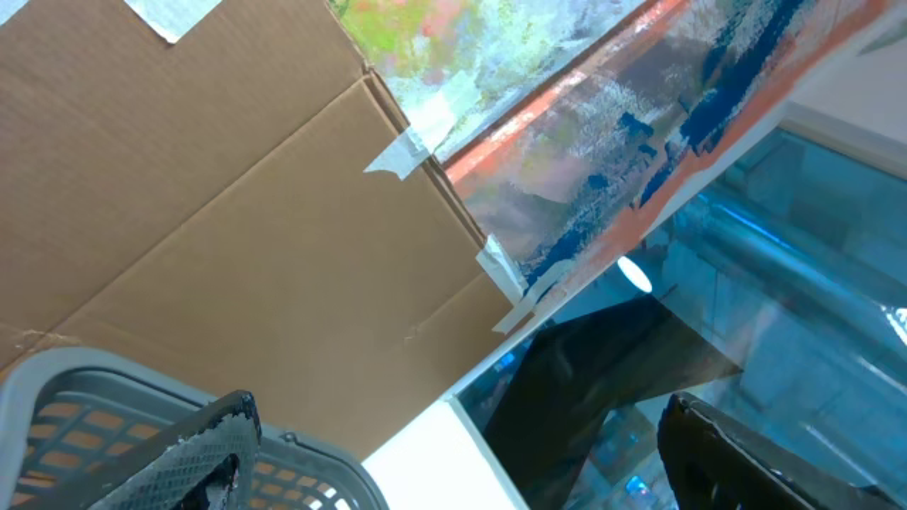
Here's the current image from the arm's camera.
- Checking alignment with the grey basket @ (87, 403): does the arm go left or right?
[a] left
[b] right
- [a]
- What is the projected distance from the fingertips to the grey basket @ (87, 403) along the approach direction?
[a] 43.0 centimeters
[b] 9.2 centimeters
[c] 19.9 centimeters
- [c]
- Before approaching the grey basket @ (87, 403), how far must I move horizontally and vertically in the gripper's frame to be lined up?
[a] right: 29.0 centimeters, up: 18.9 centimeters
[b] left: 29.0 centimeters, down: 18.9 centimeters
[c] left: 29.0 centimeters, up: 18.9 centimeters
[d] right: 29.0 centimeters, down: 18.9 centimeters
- [b]
